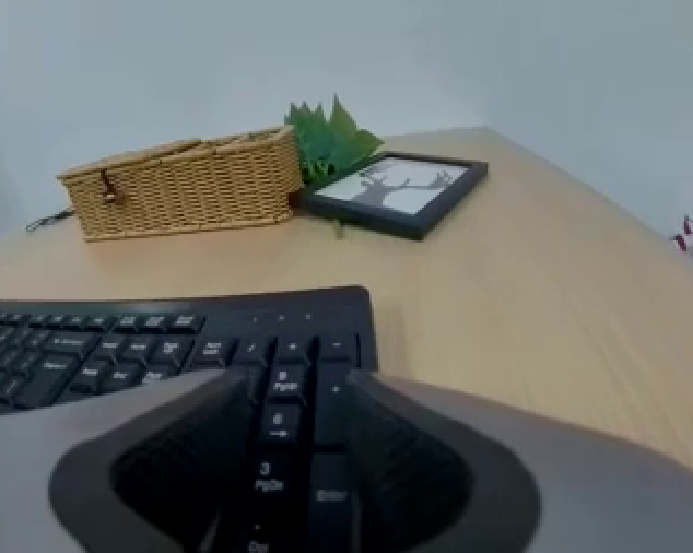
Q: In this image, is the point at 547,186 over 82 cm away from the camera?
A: no
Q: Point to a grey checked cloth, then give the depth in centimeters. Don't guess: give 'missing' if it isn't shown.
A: missing
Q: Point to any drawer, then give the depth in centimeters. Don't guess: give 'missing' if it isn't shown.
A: missing
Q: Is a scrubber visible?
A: no
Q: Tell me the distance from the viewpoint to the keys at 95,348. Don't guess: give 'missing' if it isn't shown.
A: Its depth is about 14.6 cm.
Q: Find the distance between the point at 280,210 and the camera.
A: I'd estimate 33.2 cm.
